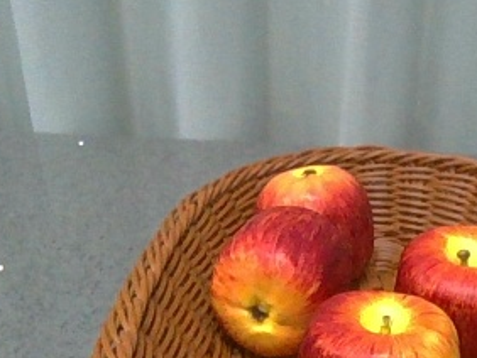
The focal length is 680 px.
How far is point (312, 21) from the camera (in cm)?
63.7
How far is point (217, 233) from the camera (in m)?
0.385
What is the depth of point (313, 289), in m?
0.309
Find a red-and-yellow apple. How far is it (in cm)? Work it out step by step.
Location: (286, 259)
Edges: (231, 335), (323, 216)
Size in the image = √((323 - 231)² + (335 - 216)²) = 150 px
Actual size ≈ 7.3 cm
Depth = focal length · actual size / size in the image = 680 · 7.3 / 150 = 33.1 cm
